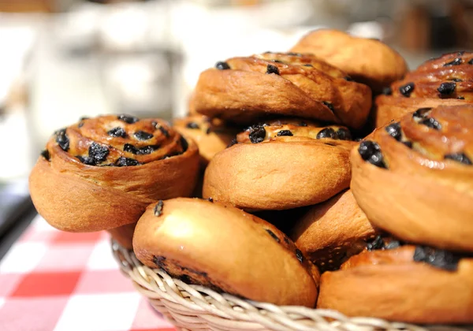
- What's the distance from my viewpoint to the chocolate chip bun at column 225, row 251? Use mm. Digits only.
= 289
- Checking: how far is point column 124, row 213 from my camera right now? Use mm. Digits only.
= 348
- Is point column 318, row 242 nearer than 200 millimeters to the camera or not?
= no
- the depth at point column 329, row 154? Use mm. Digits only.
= 325
